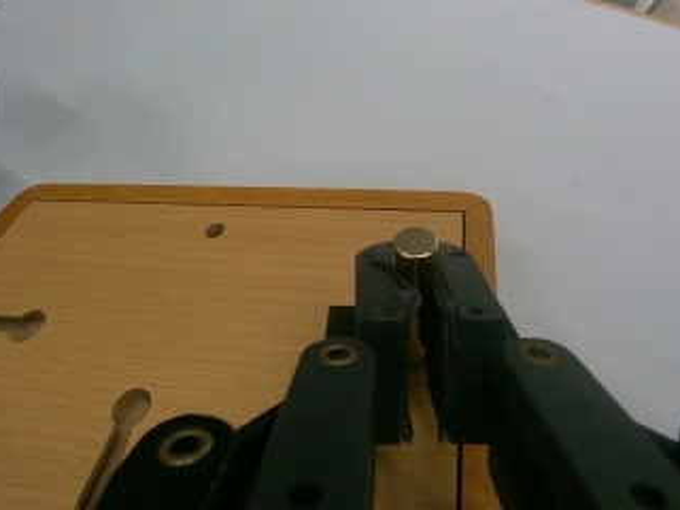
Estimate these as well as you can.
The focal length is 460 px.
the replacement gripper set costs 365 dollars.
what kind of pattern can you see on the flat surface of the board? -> it has a fine wood grain running across it.
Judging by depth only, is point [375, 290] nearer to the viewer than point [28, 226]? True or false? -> true
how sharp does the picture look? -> it's a bit soft and grainy, without much fine detail.
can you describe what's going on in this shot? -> a dark gripper is holding a small metal cylinder between its jaws over a light wooden board with a darker border. the board has a few holes and grooves cut into it, and it sits on a plain pale surface.
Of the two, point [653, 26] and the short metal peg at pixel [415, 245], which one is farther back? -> point [653, 26]
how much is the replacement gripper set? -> 365 dollars
